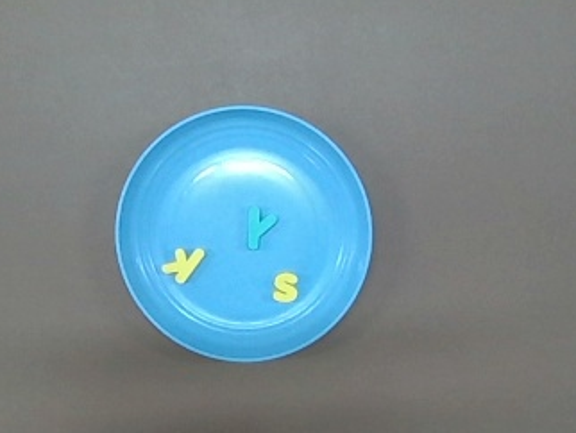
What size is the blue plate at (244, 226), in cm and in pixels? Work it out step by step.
True span ≈ 19.7 cm
Edge pixels: (244, 106), (244, 360)
Apparent span = 360 - 106 = 254 px
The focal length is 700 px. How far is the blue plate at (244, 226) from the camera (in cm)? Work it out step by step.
Distance = focal length * true span / apparent span = 700 * 19.7 / 254 = 54.3 cm
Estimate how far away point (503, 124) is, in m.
0.549
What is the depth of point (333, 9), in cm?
53.2
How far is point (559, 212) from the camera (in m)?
0.561
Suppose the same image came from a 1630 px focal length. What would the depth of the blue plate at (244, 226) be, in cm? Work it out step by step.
Distance = focal length * true span / apparent span = 1630 * 19.7 / 254 = 126.4 cm
